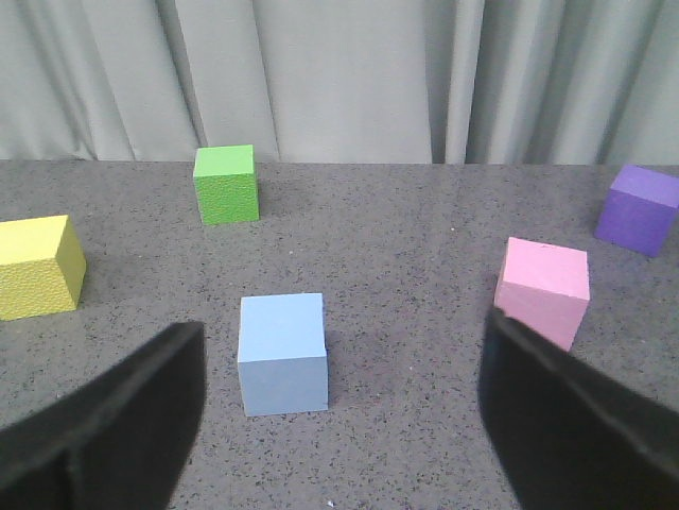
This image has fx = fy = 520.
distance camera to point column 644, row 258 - 516 mm
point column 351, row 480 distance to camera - 339 mm
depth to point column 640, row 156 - 687 mm
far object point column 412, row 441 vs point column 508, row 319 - point column 412, row 441
